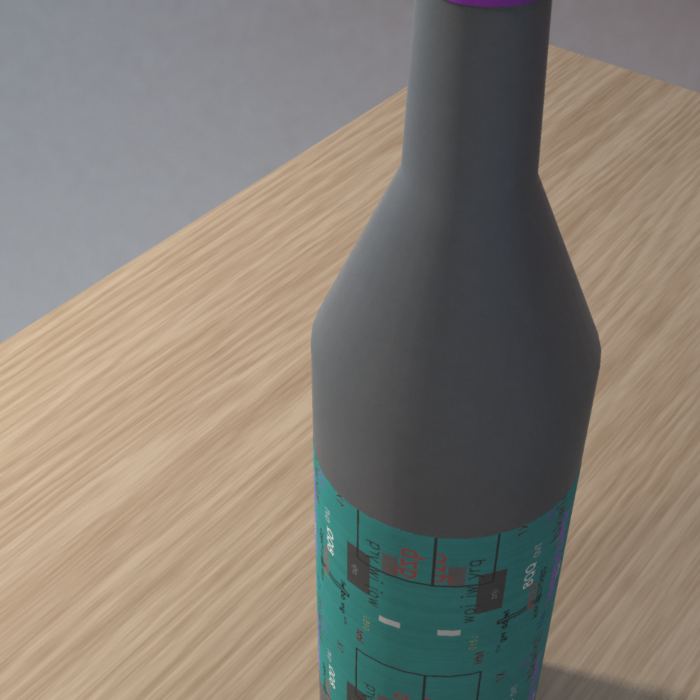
Estimate the distance between the camera and the spot at pixel (334, 60). Report lengths in mm.
2857 millimeters
How far back from the lens is the spot at pixel (443, 424), in mm?
271 millimeters
Find the distance between the spot at pixel (491, 465) and the camera. Report lengths in mm.
279 millimeters
which is deeper the spot at pixel (339, 45) or the spot at pixel (413, 178)
The spot at pixel (339, 45)
